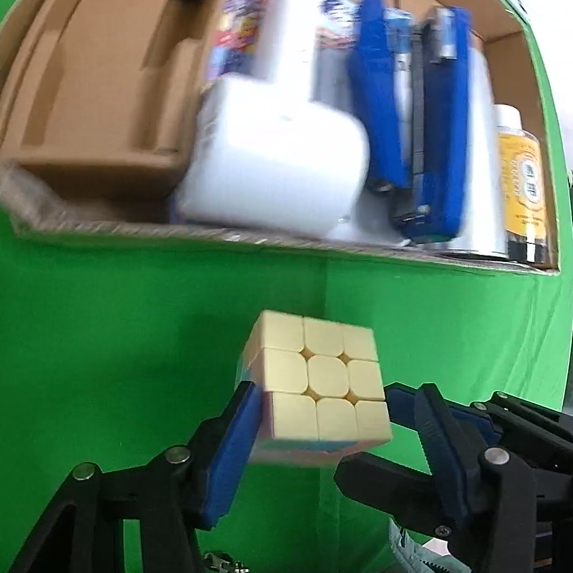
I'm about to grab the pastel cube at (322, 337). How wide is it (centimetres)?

About 1.7 cm

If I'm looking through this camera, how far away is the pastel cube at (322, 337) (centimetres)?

About 14.1 cm

